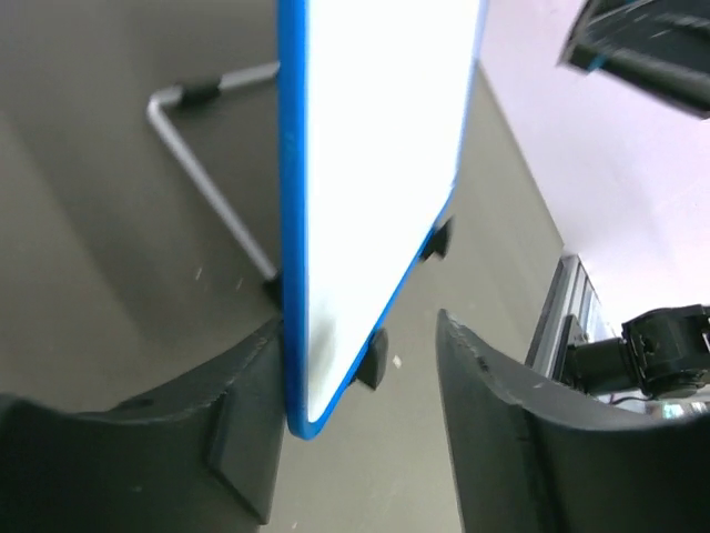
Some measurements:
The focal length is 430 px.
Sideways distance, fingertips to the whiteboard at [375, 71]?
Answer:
Right: 0.003 m
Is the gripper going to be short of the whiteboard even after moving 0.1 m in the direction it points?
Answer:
No
